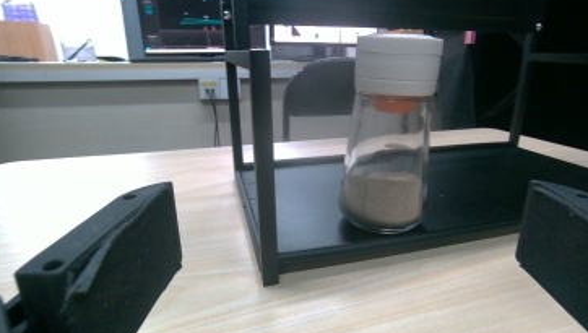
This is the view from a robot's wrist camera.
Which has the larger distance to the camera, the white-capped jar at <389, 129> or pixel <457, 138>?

Pixel <457, 138>.

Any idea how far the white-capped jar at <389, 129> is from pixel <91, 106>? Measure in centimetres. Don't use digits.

One hundred fifty-one centimetres.

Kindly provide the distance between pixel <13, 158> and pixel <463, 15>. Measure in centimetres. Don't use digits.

One hundred seventy centimetres.

